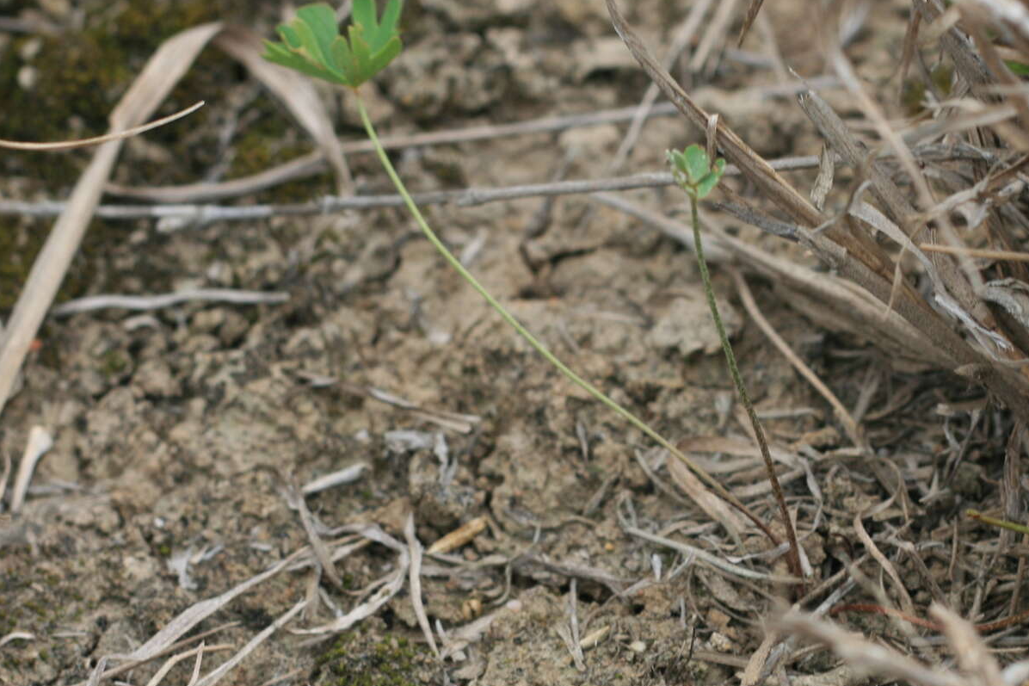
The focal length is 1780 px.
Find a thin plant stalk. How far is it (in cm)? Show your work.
Location: (539, 344)
Opposite edges: (355, 108), (799, 573)
Span in the image = √((799 - 355)² + (573 - 108)²) = 643 px
True span ≈ 6.8 cm
Distance from the camera = focal length × true span / span in the image = 1780 × 6.8 / 643 = 18.8 cm
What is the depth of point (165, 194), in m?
0.236
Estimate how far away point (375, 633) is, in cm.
19.8
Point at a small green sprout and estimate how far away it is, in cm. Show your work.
Location: (374, 57)
Opposite edges: (300, 9), (797, 575)
Span in the image = √((797 - 300)² + (575 - 9)²) = 753 px
True span ≈ 8.2 cm
Distance from the camera = focal length × true span / span in the image = 1780 × 8.2 / 753 = 19.4 cm
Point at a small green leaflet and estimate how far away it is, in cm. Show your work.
Location: (339, 48)
Opposite edges: (263, 53), (397, 33)
Span in the image = √((397 - 263)² + (53 - 33)²) = 135 px
True span ≈ 1.5 cm
Distance from the camera = focal length × true span / span in the image = 1780 × 1.5 / 135 = 19.8 cm
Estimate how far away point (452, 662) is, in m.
0.195
